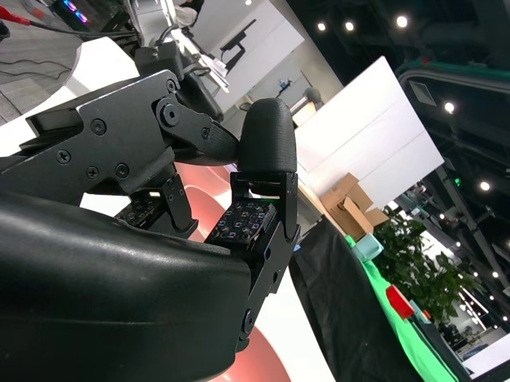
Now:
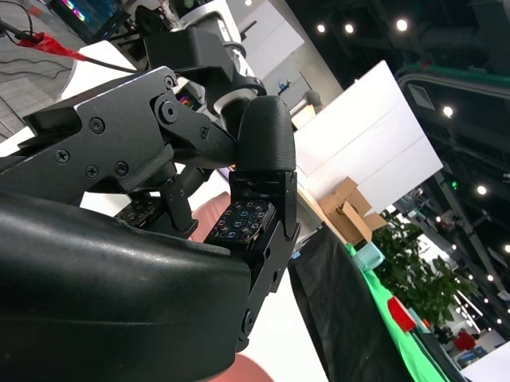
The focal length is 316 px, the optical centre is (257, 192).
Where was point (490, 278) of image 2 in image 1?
[495, 274]
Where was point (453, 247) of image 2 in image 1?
[457, 244]
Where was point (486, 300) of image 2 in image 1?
[491, 297]
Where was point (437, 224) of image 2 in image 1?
[440, 222]
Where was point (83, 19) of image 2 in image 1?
[84, 21]
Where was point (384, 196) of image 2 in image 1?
[385, 192]
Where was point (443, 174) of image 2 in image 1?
[446, 171]
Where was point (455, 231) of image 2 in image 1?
[458, 227]
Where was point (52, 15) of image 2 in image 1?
[54, 17]
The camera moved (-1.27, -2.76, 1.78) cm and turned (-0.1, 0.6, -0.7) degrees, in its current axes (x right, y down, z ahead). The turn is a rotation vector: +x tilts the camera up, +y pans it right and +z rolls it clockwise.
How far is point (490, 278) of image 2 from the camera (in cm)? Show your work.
In image 1: (495, 274)
Lens distortion: small
Without the rotation = (495, 274) rotated by (0.1, -0.6, 0.7) degrees = (489, 276)
Shift in y = 276 − 278 = -2 px, too small to triangulate
Depth ≈ 484.0 cm
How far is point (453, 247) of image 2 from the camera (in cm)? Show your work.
In image 1: (457, 244)
Lens distortion: small
Without the rotation = (457, 244) rotated by (0.1, -0.6, 0.7) degrees = (452, 245)
Shift in y = 245 − 247 = -2 px, too small to triangulate
Depth ≈ 497.0 cm
